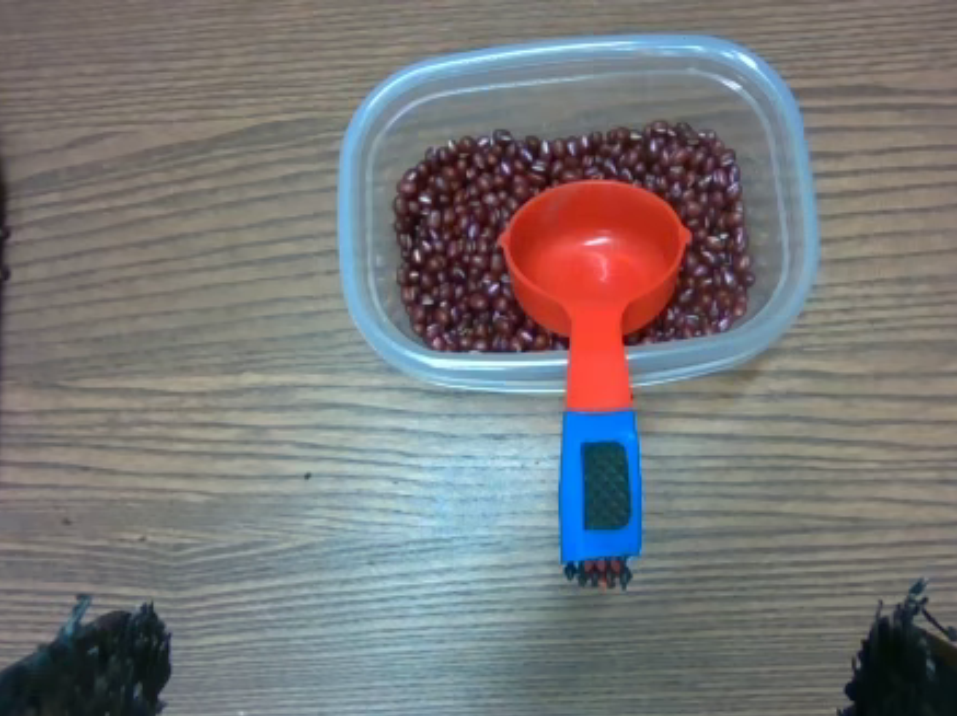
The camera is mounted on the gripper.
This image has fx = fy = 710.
Q: You're looking through the wrist camera. How would you move to aim straight at the orange scoop (inches)? Reply in plain English.
A: You'd go 1.2 inches to the right and 0.3 inches up.
Q: Gripper aimed at the bowl at (574, 86), within 1 inch?
A: nope
Q: How much distance separates the camera from the orange scoop (inches)? Reply in plain English.
A: Roughly 11.2 inches from the viewpoint.
Q: from the fingertips, is the blue handle at (598, 489) under 10 inches away
A: yep
Q: gripper pushed 5.9 inches where it points... still short of the bowl at (574, 86)?
A: yep
